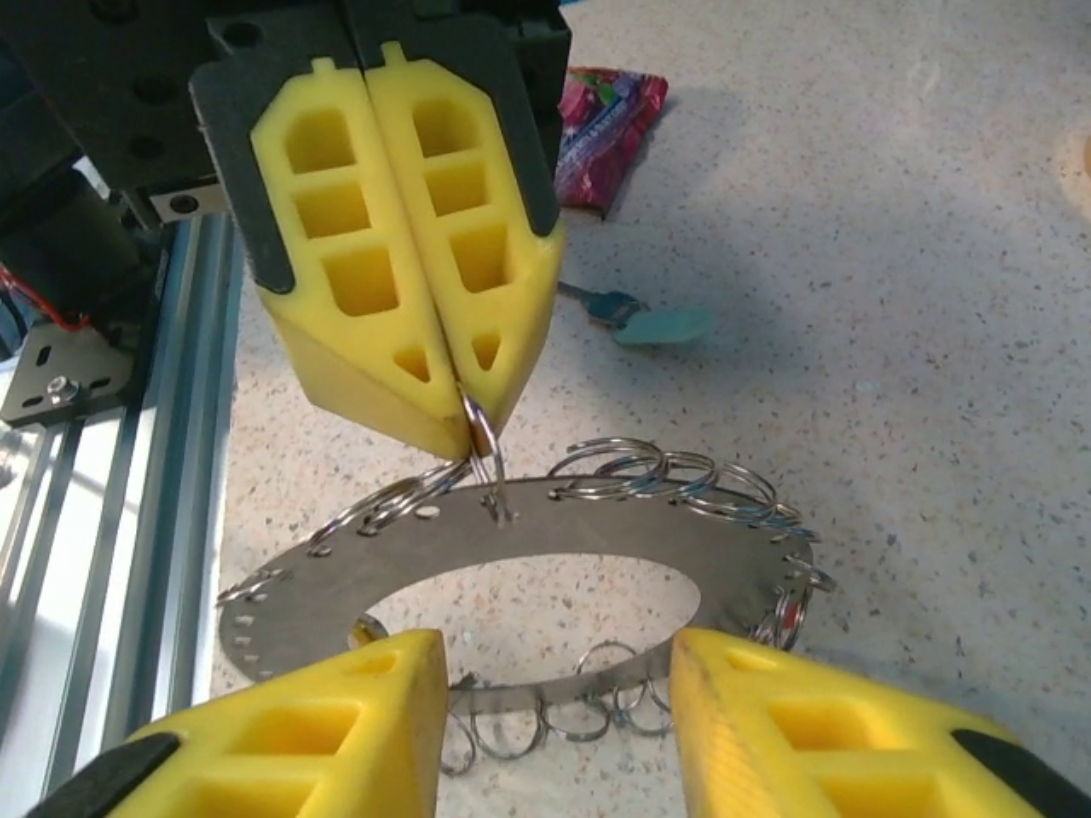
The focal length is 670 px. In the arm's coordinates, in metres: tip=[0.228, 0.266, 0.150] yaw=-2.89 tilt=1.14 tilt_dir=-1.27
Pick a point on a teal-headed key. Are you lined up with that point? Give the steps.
Teal-headed key: at (655, 324)
Spot straight below the gripper: (608, 816)
Offset right in the image ~ 0.034 m
Offset up in the image ~ 0.197 m
Image right, in the arm's axes = (cos(yaw), sin(yaw)) = (cos(-2.89), sin(-2.89)) = (-0.969, -0.249)
Image up, in the arm's axes = (-sin(yaw), cos(yaw)) = (0.249, -0.969)
Move = offset right * image right + offset up * image up = 0.034 * (-0.969, -0.249) + 0.197 * (0.249, -0.969) = (0.016, -0.199) m
Target = tip + move = (0.228, 0.266) + (0.016, -0.199) = (0.244, 0.067) m
Distance to move = sqrt(0.016**2 + (-0.199)**2) = 0.200 m
Lined up (within 0.02 m)? 0.200 >= 0.02, so no
